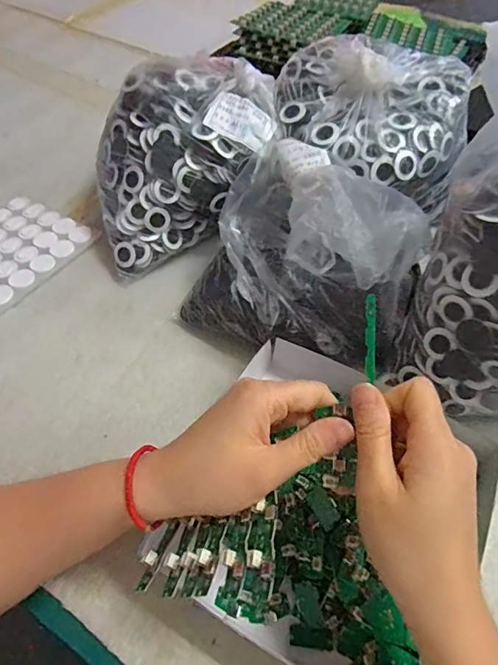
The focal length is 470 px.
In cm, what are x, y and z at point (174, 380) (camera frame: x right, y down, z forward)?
(-7.2, 4.6, 44.7)

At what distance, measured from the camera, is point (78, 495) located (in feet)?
0.965

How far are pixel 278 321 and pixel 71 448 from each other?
21.4 centimetres

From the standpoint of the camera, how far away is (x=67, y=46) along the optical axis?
0.837 m

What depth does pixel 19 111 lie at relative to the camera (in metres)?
0.720

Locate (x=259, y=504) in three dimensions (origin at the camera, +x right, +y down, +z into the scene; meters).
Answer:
(0.006, 0.103, 0.280)

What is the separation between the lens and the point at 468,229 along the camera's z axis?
1.137ft

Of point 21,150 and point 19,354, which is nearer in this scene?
point 19,354

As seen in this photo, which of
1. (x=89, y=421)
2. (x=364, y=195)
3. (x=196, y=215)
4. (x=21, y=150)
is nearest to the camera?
(x=364, y=195)

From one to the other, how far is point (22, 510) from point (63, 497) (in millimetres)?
26

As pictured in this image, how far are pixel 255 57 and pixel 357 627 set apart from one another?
2.559ft

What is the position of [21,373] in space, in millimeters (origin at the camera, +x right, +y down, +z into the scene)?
(-215, 39, 442)

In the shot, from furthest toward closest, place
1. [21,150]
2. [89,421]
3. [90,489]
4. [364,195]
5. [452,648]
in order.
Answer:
1. [21,150]
2. [89,421]
3. [364,195]
4. [90,489]
5. [452,648]

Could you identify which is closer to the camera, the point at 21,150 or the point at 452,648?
the point at 452,648

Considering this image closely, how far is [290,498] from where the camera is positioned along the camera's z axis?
0.349m

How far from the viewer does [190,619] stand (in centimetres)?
32.8

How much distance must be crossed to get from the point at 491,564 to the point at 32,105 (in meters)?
0.837

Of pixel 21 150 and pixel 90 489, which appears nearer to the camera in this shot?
pixel 90 489

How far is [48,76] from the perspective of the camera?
30.84 inches

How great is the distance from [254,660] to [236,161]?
0.419m

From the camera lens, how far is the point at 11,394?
16.85 inches

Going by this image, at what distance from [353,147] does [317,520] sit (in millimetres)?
337

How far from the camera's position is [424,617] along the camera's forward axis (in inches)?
9.26
